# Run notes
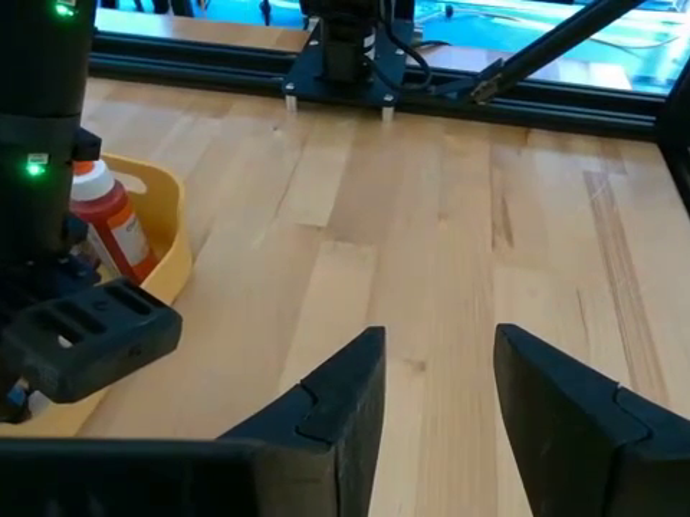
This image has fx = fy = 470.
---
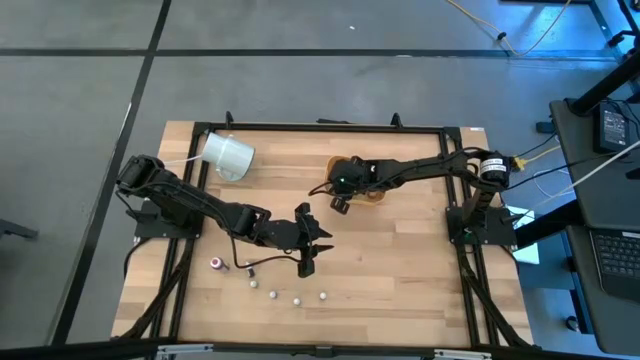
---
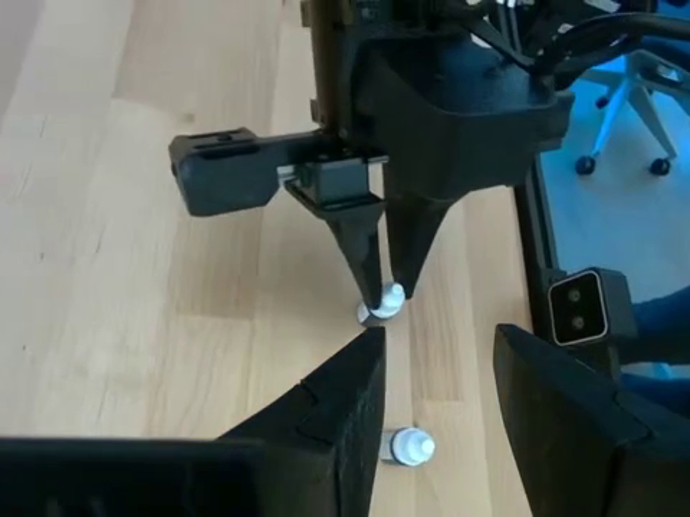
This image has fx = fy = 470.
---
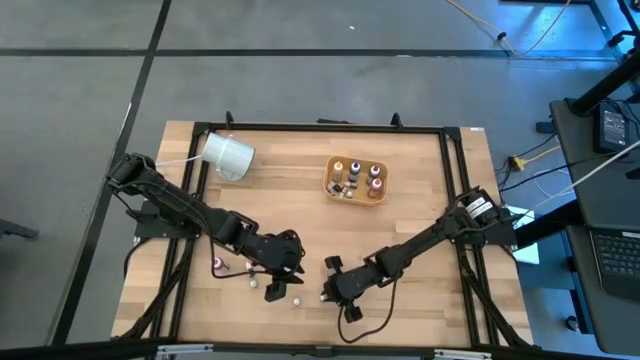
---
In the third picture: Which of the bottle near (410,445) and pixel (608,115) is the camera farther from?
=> pixel (608,115)
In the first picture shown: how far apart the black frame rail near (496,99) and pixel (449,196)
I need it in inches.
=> around 6.1 inches
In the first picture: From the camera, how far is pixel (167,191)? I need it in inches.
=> around 13.1 inches
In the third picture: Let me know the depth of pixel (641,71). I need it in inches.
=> around 56.9 inches
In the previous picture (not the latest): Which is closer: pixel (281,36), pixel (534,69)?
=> pixel (534,69)
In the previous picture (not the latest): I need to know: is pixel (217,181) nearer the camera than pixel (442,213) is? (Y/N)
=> Y
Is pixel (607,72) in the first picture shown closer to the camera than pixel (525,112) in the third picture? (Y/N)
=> N
